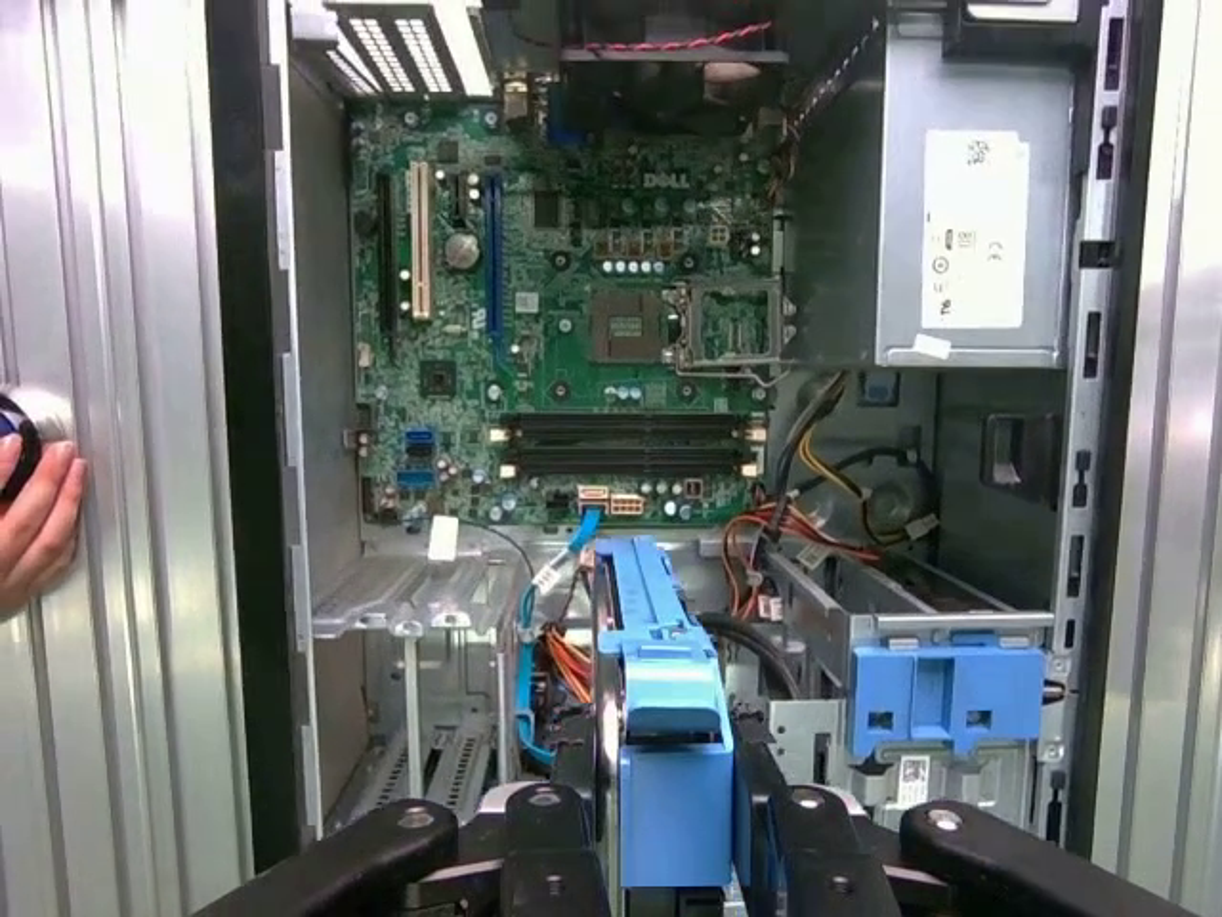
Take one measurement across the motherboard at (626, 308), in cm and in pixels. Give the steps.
Real size ~ 24.4 cm
Opposite edges: (356, 308), (783, 308)
Size in pixels = 783 - 356 = 427 px
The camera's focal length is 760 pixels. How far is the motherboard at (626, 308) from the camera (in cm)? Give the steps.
Distance = focal length * real size / size in pixels = 760 * 24.4 / 427 = 43.4 cm
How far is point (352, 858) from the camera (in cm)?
9.5
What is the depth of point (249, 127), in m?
0.275
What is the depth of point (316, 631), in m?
0.317
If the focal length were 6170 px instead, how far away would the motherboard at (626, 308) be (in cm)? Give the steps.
Distance = focal length * real size / size in pixels = 6170 * 24.4 / 427 = 352.6 cm
